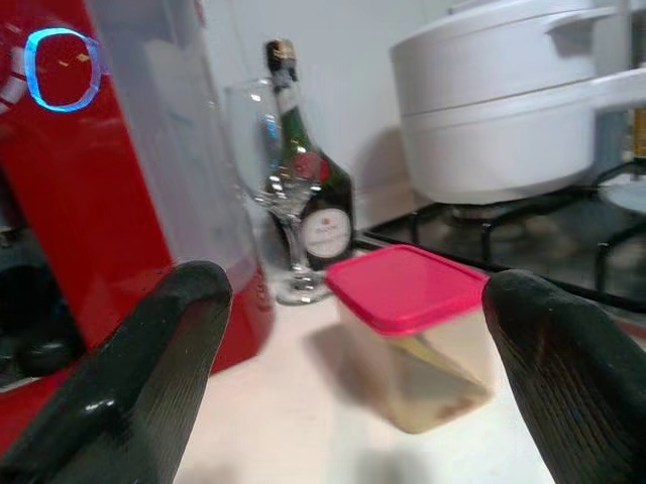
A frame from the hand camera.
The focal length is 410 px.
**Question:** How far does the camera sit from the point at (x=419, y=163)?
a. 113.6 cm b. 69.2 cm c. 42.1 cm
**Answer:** c. 42.1 cm

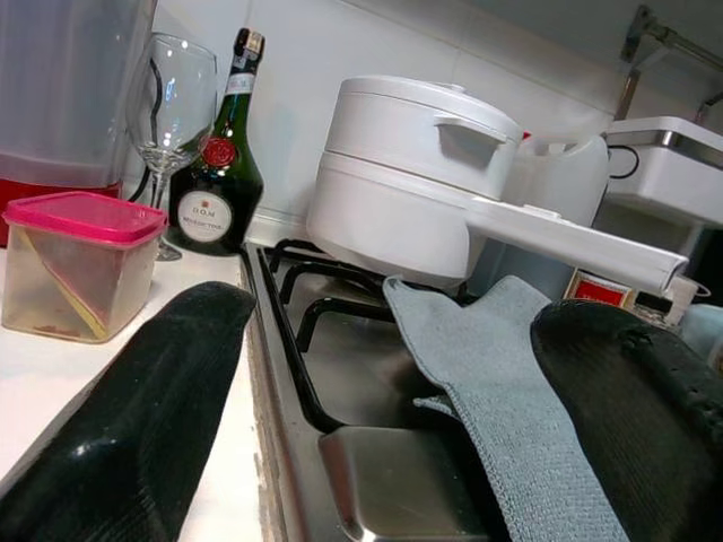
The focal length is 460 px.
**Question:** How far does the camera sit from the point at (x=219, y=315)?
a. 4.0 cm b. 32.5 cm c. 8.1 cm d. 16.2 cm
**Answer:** c. 8.1 cm

